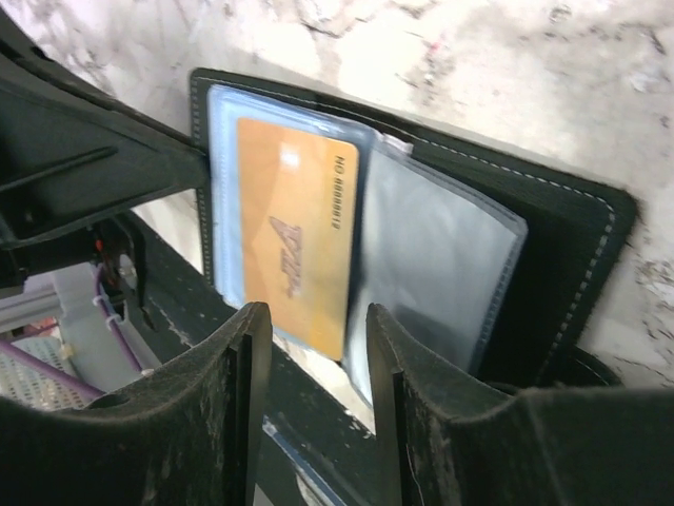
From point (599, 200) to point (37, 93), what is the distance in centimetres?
18.0

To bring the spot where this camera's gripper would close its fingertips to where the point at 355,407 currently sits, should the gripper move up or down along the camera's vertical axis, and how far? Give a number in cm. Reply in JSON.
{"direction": "down", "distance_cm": 4.7}

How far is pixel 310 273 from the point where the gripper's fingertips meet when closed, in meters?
0.030

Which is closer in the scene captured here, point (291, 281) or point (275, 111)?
point (275, 111)

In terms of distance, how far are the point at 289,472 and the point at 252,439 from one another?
0.545ft

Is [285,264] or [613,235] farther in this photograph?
[285,264]

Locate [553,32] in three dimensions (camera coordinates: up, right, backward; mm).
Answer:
(49, 48, -101)

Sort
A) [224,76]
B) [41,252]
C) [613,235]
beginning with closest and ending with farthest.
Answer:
1. [613,235]
2. [224,76]
3. [41,252]

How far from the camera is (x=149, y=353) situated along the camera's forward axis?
1.319 feet

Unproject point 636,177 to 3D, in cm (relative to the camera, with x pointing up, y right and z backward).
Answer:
(1.6, 6.4, -9.7)

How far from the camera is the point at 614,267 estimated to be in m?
0.105

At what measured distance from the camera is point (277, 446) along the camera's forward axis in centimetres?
26.0

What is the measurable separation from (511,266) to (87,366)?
710 mm

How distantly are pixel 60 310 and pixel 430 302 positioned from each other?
28.82 inches

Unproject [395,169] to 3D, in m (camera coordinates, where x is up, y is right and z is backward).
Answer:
(0.025, 0.017, -0.137)

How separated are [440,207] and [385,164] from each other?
0.075ft

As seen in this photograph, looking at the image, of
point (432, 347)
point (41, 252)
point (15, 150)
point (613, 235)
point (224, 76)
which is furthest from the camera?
point (41, 252)

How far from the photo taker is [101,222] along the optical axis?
0.385 meters

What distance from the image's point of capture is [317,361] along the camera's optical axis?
8.22 inches

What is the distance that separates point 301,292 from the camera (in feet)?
0.600

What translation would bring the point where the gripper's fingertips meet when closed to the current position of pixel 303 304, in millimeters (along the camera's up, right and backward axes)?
(-1, -7, -36)

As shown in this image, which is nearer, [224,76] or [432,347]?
[432,347]

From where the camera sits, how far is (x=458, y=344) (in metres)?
0.134

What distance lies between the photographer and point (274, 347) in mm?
236

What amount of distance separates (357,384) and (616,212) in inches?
4.65

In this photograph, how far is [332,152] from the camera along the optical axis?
0.149 meters

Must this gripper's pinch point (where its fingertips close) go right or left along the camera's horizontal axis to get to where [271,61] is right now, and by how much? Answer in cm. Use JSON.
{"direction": "left", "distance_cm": 1.9}
